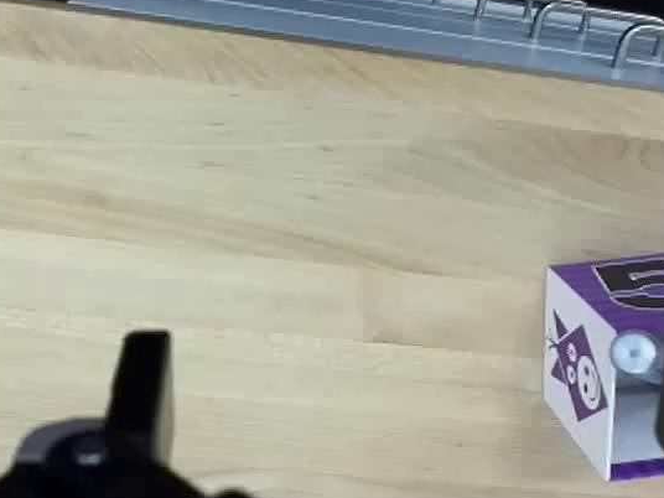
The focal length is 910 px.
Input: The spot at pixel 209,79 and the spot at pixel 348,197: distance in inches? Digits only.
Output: 3.6
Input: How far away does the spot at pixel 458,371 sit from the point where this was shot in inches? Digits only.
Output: 19.9
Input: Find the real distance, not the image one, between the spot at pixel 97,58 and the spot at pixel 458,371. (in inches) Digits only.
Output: 9.9
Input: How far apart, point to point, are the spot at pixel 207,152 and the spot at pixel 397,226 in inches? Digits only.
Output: 4.1
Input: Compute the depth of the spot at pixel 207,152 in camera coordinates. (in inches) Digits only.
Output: 17.4
